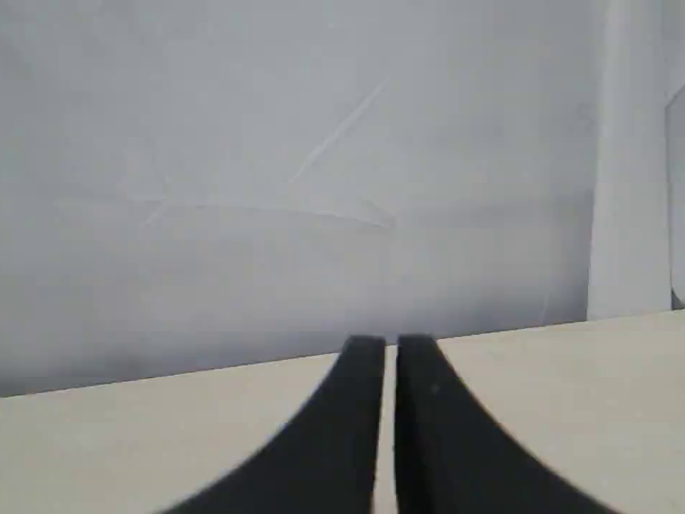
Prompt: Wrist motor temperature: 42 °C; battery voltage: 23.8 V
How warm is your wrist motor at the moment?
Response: 42 °C

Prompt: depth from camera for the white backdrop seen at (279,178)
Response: about 67.3 centimetres

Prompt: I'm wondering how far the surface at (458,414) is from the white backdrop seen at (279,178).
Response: about 60.2 centimetres

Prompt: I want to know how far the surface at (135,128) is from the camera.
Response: about 65.9 centimetres

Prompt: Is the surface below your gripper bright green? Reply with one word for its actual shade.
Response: Beige

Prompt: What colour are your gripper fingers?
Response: Black or very dark

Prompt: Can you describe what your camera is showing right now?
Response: My two dark gripper fingers reach up from the bottom of the view over a bare, pale surface. Behind it hangs a lightly creased, whitish-grey sheet, with a pale vertical strip towards the right. I don't see any objects lying on the surface.

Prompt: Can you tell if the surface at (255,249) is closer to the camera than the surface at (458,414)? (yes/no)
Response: no

